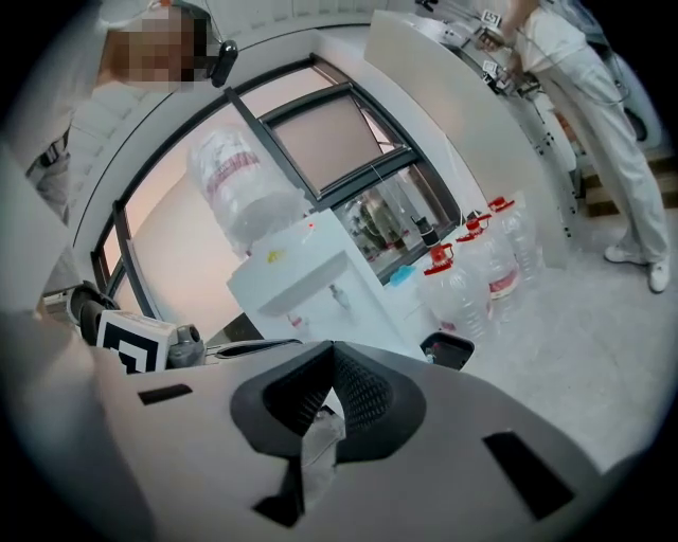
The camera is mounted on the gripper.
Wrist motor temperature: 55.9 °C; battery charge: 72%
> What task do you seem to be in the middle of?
Possibly something at the water dispenser
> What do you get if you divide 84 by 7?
Dividing 84 by 7 gives 12.
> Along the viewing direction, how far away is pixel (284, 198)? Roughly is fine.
Approximately 41 cm.
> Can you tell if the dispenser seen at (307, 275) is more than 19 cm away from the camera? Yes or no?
Yes.
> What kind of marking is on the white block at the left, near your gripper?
It has a black and white square marker pattern, like a printed tracking tag.
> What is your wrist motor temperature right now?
55.9 °C
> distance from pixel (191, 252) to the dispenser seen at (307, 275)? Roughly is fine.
Approximately 124 cm.
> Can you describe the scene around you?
I'm in a bright, mostly white room, facing a water dispenser with a large clear bottle on top and dark-framed windows behind it. Several clear plastic bottles stand to the right of the dispenser. There is a person at the upper left and another person in white trousers and shoes on the right.
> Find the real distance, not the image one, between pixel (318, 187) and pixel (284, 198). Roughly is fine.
Approximately 76 cm.
